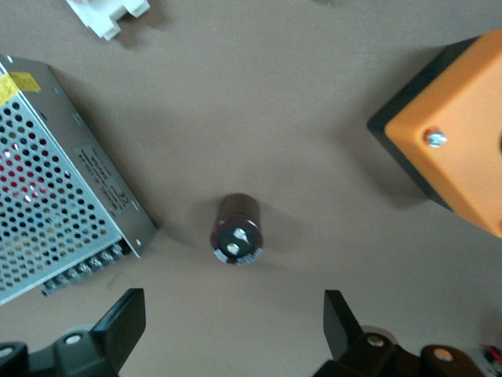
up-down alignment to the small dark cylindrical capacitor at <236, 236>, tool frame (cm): 4 up
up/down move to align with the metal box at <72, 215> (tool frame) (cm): 5 up
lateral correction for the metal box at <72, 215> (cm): 9 to the left
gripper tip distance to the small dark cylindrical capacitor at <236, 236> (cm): 4
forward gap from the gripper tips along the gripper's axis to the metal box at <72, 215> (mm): 13
